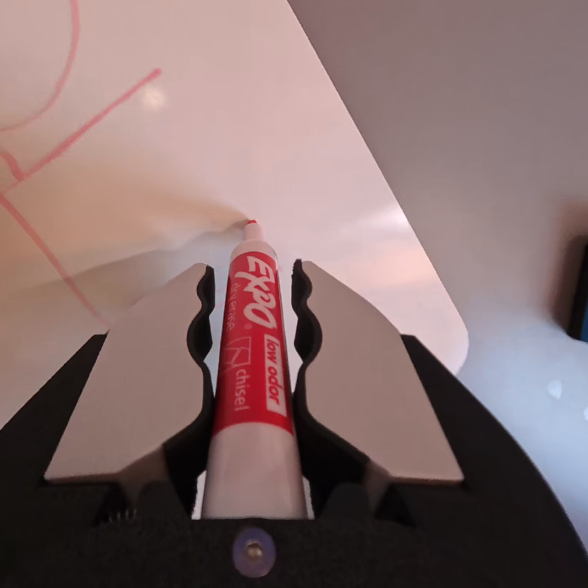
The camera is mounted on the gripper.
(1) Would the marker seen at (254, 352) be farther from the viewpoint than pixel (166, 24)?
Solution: no
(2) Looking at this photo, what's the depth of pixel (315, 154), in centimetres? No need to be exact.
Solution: 16 cm
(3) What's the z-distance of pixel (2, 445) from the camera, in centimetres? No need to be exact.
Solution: 6 cm
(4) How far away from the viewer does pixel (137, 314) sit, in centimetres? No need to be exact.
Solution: 10 cm
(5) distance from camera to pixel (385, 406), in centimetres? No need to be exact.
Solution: 8 cm
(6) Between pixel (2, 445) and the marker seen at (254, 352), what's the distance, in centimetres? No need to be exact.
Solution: 5 cm
